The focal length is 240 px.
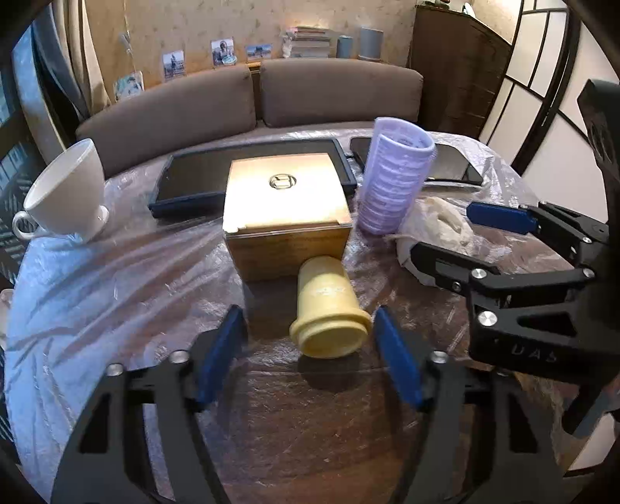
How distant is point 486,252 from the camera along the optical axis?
15.1 centimetres

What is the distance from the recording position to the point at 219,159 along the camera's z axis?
17.6 centimetres

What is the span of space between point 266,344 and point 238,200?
0.072m

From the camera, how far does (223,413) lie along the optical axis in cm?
9.2

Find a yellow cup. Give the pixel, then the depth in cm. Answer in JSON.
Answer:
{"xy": [328, 310], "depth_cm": 9.1}

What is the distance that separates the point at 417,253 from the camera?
0.125 meters

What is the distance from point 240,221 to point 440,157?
0.728 feet

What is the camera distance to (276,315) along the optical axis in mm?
123

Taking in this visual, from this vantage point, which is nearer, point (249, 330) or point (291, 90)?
point (249, 330)

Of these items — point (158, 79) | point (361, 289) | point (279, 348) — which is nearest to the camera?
point (279, 348)

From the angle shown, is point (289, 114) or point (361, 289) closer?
point (361, 289)

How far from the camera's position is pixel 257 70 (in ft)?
2.852

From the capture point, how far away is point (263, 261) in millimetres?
117

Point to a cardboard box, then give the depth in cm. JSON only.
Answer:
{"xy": [285, 209], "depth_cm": 10.4}

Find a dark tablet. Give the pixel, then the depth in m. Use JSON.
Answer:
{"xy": [217, 170], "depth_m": 0.168}

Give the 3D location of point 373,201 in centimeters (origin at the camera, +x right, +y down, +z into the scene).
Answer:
(4.0, -3.1, 13.7)

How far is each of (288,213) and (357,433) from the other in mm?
110

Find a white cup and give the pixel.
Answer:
(68, 193)

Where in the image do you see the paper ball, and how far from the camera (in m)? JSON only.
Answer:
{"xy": [438, 228], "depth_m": 0.131}

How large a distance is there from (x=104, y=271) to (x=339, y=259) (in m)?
0.169

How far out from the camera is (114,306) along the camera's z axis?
0.117 metres

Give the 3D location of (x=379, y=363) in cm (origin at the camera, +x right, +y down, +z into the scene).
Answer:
(3.7, 5.7, 11.0)
